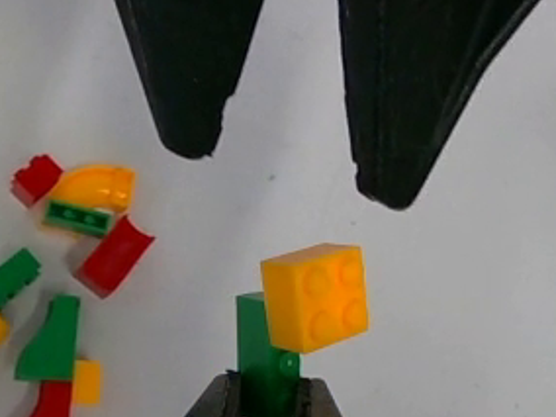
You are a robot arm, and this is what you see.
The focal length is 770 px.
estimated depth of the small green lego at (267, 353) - 139 millimetres.
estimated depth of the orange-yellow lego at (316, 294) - 131 millimetres.
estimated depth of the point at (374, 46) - 122 millimetres.
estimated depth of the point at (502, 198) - 413 millimetres.
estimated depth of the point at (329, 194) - 365 millimetres.
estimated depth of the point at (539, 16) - 465 millimetres.
